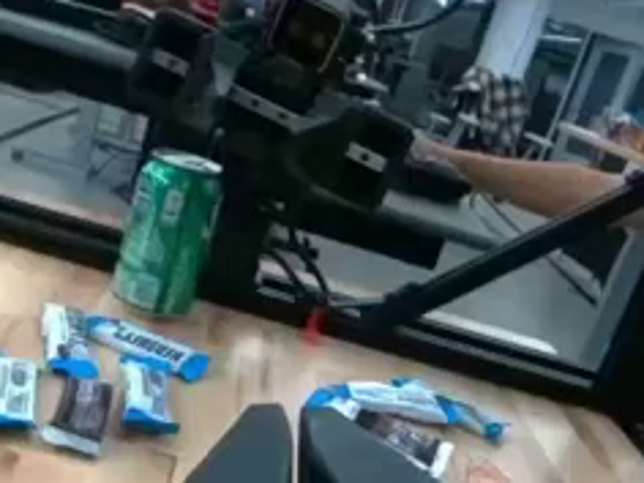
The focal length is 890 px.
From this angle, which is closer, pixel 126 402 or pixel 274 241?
pixel 126 402

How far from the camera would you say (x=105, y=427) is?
482mm

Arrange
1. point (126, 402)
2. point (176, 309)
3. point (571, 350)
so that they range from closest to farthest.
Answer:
point (126, 402)
point (176, 309)
point (571, 350)

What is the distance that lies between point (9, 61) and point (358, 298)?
1.886 feet

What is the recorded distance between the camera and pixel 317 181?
0.576m

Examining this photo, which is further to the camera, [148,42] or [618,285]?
[618,285]

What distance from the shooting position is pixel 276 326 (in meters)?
0.740

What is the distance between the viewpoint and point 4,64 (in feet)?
3.532

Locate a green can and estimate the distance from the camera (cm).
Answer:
(165, 225), 64.8 cm

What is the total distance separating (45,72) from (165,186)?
0.526 metres

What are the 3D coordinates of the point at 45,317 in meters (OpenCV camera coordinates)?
(-0.190, 0.052, 0.583)

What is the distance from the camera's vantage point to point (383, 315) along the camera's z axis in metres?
0.774

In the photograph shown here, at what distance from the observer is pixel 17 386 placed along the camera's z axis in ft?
1.573

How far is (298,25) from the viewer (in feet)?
1.952

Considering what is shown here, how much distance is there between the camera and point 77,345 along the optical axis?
55.7 cm

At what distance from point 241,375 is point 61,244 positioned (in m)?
0.223

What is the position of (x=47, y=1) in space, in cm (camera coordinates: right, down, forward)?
(-37.2, -32.4, 117.4)

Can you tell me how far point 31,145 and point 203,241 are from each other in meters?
3.759
